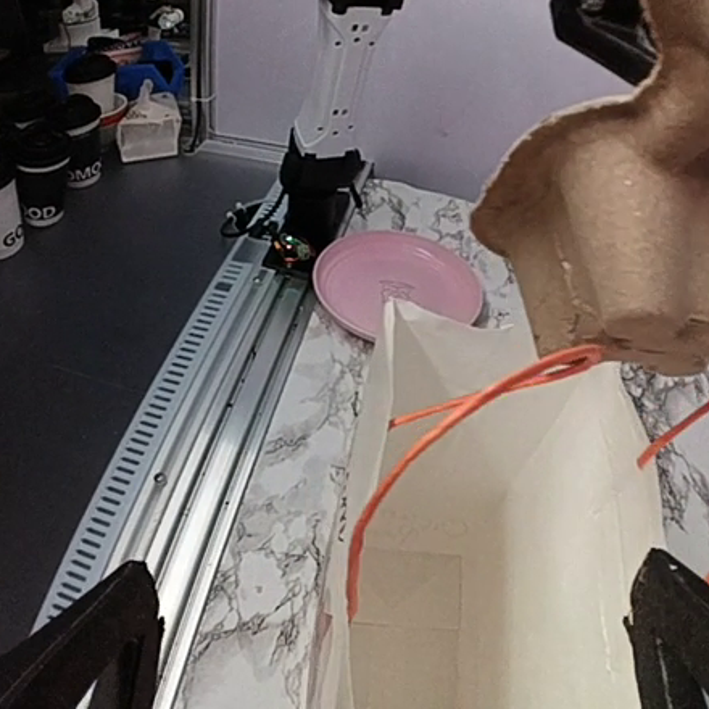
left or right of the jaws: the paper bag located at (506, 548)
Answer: right
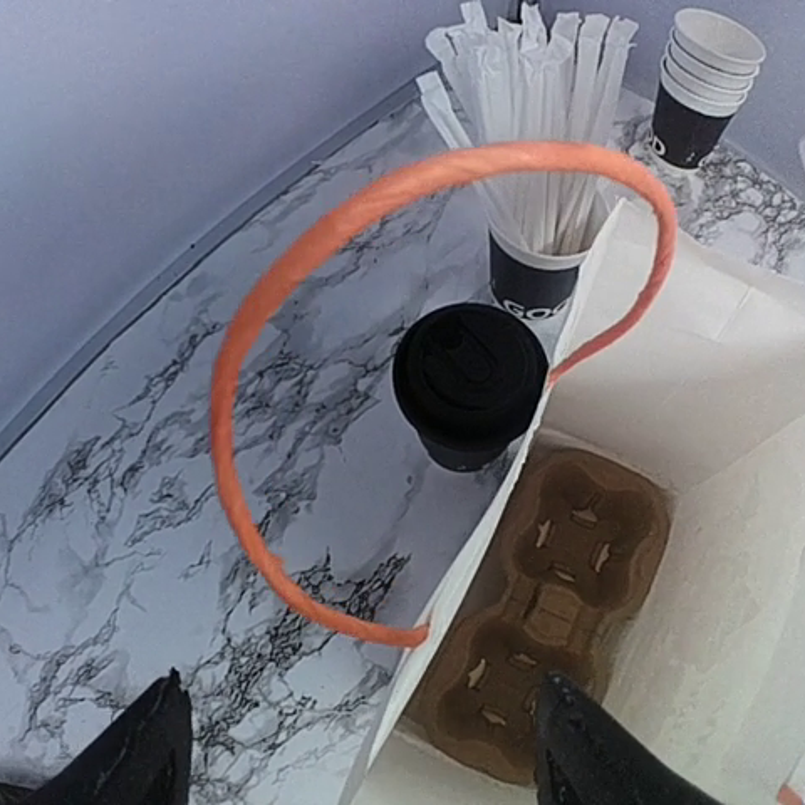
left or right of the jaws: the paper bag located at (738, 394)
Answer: right
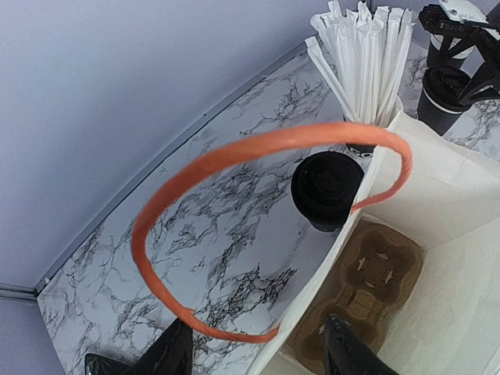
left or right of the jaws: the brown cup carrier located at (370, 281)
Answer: right
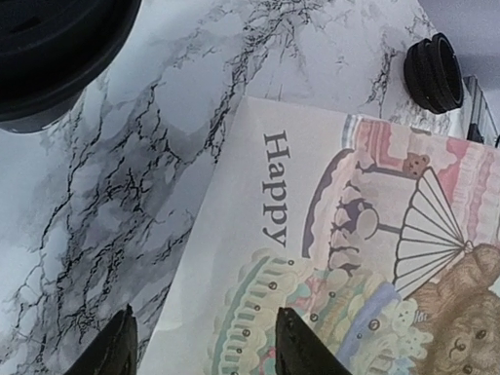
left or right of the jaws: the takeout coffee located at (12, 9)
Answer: left
